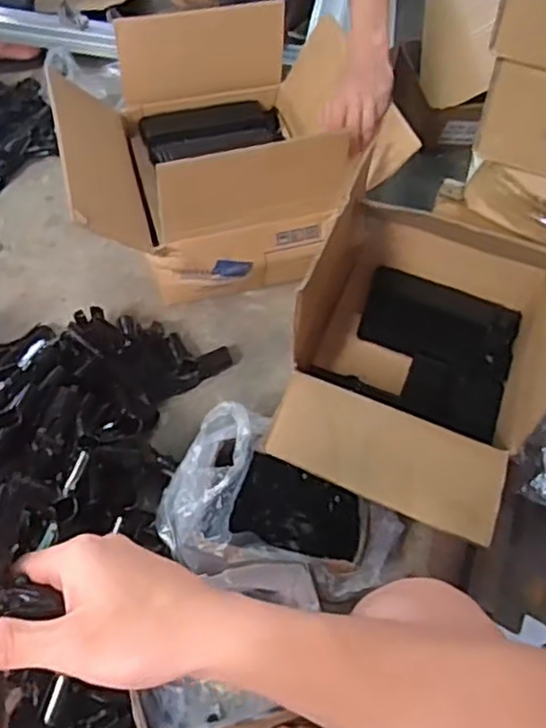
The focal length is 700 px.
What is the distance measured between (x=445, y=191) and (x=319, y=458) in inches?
18.46

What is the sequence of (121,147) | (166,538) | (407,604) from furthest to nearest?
(121,147)
(166,538)
(407,604)

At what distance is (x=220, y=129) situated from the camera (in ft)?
3.806

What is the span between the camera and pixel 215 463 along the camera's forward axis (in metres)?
0.820

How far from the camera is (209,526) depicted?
2.547ft

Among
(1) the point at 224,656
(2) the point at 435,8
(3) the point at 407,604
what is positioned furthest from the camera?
(2) the point at 435,8

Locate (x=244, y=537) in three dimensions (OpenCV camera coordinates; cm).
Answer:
(-3.1, 19.1, 76.9)

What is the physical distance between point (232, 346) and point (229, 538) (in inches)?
13.09

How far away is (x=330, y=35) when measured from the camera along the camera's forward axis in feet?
3.559

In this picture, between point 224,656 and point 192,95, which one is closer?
point 224,656

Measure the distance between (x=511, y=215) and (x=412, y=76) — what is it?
0.439 metres

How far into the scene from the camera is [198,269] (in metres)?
0.999

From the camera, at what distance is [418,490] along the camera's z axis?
2.517ft

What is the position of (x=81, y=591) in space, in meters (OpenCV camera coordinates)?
(-0.100, 0.119, 0.362)

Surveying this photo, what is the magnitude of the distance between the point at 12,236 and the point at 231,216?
1.295 ft

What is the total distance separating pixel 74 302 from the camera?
42.20 inches

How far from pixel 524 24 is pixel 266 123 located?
50.6cm

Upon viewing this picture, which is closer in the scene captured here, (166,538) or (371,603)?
(371,603)

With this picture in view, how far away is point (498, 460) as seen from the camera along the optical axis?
80.3 centimetres

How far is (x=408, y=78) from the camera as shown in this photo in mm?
1255

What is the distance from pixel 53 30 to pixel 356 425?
86.3 centimetres

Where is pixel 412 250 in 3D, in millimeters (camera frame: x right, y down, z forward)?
(214, -175, 1087)

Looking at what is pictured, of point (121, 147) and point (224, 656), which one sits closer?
point (224, 656)
